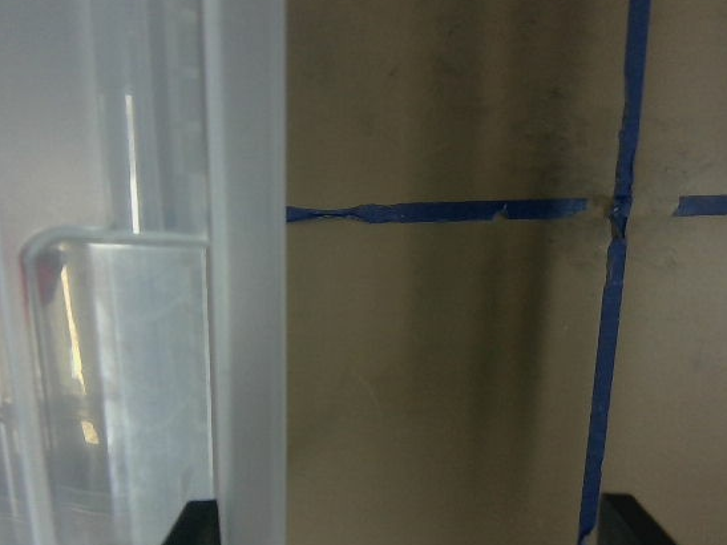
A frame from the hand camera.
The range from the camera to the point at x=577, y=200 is 0.31 m.
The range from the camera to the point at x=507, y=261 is 0.32 m.
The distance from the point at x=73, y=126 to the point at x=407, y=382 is 0.21 m.
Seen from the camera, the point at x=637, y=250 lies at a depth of 0.32 m.
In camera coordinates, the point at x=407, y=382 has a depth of 0.33 m.
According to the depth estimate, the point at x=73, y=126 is 0.29 m from the camera.
